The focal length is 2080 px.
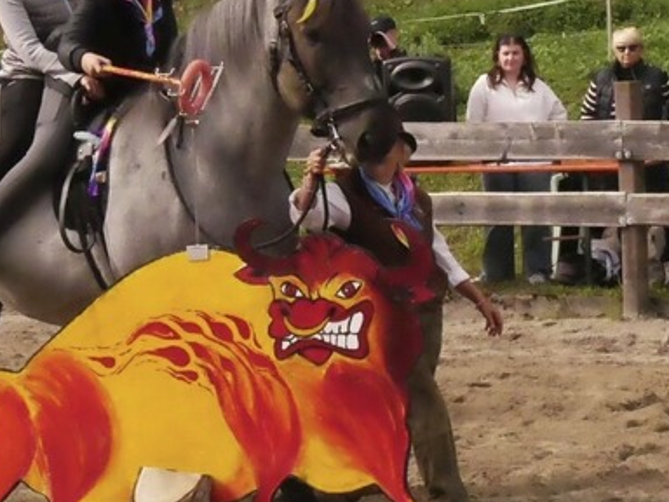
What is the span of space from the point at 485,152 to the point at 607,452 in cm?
421

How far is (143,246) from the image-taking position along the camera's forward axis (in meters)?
7.47

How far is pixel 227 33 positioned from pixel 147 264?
935 mm

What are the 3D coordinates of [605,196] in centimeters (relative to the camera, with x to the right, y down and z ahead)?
(165, -33, 1270)

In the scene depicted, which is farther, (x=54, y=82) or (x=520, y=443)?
(x=520, y=443)

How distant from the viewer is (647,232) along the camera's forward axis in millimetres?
12694

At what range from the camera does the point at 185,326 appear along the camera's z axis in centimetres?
690

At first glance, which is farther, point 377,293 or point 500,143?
point 500,143

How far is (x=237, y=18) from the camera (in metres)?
7.28

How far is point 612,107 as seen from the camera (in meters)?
13.5

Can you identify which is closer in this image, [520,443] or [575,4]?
[520,443]

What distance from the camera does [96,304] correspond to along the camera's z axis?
22.8ft

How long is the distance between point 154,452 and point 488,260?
6917mm

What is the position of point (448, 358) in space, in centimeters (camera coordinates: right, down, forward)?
(64, 60, 1162)

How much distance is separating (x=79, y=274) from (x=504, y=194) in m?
5.52

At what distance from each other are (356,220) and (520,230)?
7.54 metres

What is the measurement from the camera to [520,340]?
1202 centimetres

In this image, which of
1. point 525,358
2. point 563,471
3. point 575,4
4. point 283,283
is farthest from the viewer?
point 575,4

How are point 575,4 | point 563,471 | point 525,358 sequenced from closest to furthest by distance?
point 563,471, point 525,358, point 575,4

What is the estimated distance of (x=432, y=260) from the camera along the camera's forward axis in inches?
275

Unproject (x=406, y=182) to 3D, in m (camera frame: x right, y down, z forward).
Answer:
(0.27, -0.26, 7.71)

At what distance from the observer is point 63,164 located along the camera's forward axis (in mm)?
7948

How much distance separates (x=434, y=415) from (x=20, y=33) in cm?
220
